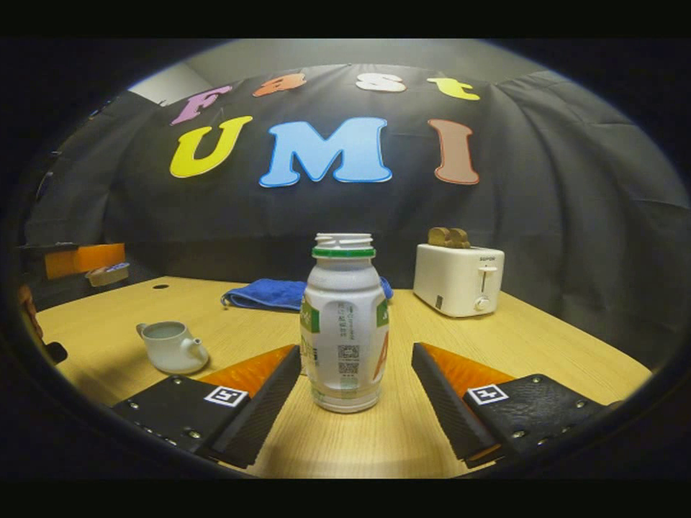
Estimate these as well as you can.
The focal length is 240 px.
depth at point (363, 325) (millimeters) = 140
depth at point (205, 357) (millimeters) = 207
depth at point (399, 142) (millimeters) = 564
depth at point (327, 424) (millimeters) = 142
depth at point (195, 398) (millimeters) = 60
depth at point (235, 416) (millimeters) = 59
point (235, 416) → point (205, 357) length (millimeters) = 198
